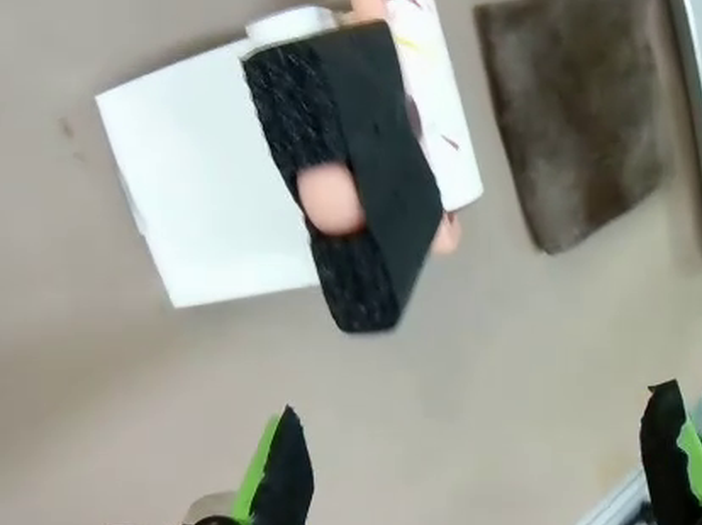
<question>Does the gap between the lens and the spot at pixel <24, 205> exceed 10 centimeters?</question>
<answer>Yes</answer>
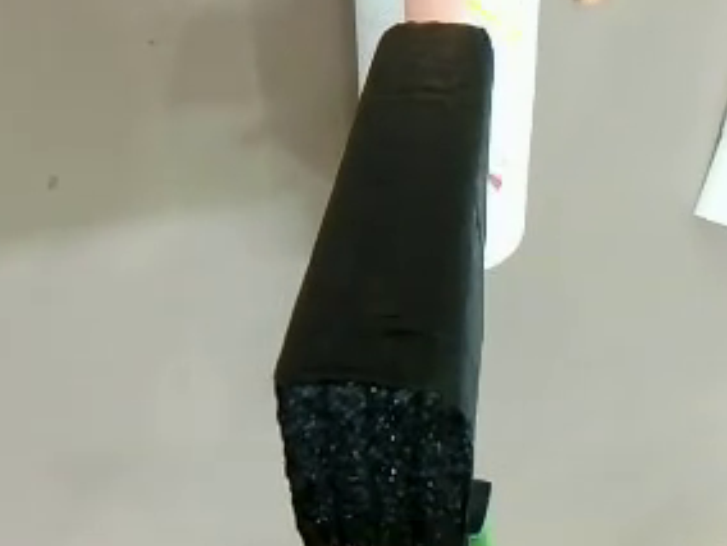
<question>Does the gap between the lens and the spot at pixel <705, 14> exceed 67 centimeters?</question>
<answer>No</answer>
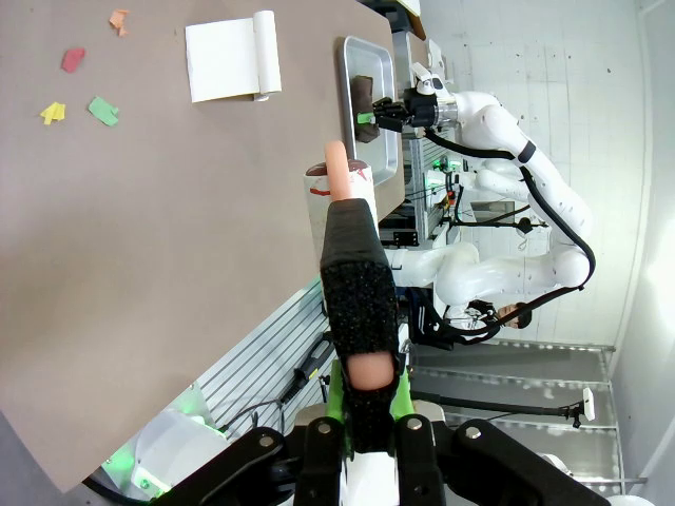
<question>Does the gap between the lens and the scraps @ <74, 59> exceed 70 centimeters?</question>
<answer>No</answer>
